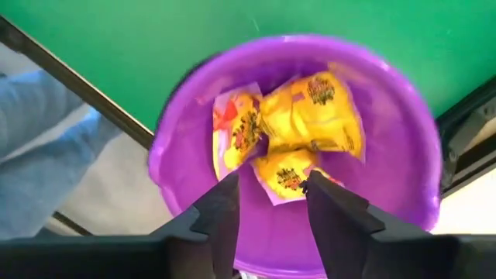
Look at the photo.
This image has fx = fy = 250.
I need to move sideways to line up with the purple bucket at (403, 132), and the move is 77 mm right.
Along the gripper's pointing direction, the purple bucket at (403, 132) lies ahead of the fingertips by 42 mm.
